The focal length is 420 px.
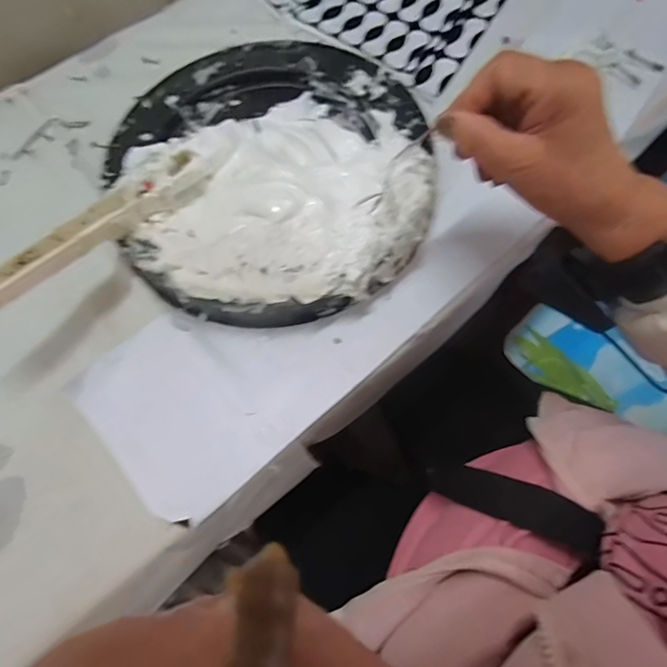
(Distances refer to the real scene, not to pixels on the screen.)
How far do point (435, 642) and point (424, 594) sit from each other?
25 millimetres

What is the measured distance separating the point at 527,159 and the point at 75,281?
35.5 cm

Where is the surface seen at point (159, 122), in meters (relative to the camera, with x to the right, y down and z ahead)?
(-0.155, -0.188, 0.374)

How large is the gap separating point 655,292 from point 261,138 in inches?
12.68

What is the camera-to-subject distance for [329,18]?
48.0 cm

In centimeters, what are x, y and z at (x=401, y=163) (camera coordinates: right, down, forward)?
(5.4, -13.5, 33.4)

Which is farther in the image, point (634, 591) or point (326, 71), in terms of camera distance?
point (326, 71)

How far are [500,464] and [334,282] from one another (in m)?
0.189

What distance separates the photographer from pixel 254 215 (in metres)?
0.319

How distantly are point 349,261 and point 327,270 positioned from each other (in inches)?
0.70

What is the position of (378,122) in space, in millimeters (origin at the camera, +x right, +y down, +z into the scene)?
(39, -182, 363)

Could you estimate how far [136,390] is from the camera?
31.6 centimetres

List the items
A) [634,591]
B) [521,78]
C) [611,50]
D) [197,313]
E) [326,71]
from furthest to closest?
[611,50] → [326,71] → [197,313] → [521,78] → [634,591]

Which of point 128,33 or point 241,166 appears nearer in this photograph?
point 241,166

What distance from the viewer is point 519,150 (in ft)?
0.786

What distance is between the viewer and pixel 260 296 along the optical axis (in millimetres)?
303

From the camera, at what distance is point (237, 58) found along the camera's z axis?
401 mm

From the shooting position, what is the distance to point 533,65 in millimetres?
224

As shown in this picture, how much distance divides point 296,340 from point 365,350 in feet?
0.180

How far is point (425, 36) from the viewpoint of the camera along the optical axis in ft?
1.561

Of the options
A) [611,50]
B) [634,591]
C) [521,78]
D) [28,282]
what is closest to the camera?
[634,591]

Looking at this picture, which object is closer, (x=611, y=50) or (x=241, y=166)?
(x=241, y=166)

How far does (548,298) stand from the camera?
30.7cm
